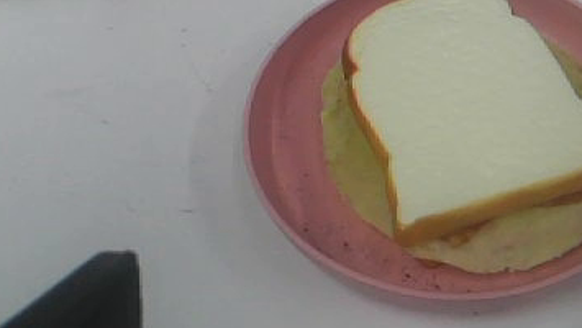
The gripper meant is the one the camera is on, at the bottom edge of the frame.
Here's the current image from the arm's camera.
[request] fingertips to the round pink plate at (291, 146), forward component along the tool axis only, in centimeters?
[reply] 29.1 centimeters
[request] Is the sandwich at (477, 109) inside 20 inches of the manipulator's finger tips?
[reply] yes
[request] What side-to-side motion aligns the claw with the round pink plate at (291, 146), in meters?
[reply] left by 0.039 meters
